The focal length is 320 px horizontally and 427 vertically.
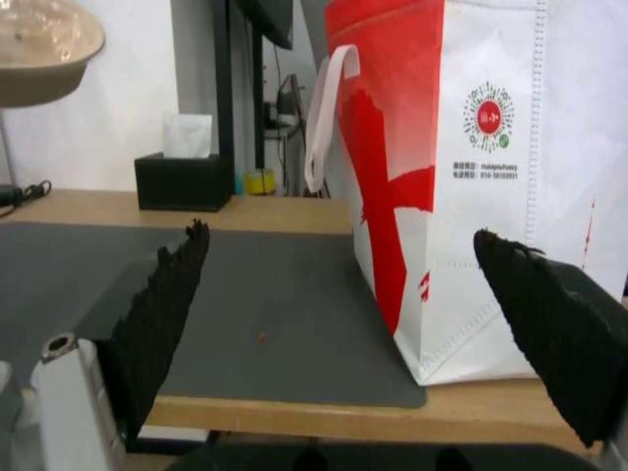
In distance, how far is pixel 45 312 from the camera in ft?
1.368

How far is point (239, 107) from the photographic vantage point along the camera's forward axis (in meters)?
1.277

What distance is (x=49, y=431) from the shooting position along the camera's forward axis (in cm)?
5.8

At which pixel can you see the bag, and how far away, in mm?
(471,164), 282 mm

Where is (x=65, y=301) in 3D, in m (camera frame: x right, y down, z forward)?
(-0.345, 0.068, 0.438)

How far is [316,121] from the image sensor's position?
0.376 metres

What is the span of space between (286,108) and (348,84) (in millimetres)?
2287

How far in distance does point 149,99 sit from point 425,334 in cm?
89.8

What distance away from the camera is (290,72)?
2.792 m

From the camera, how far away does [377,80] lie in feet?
1.021

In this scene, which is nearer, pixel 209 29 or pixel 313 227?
pixel 313 227

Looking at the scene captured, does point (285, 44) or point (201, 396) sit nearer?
point (201, 396)

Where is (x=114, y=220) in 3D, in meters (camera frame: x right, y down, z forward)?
(-0.457, -0.029, 0.722)

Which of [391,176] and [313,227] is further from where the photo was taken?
[313,227]

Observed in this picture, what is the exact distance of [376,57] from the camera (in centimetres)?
30.9

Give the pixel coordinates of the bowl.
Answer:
(39, 48)

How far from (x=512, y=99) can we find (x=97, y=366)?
32.6 cm

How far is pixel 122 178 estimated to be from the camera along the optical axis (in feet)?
3.109

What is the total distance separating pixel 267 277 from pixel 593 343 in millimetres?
459
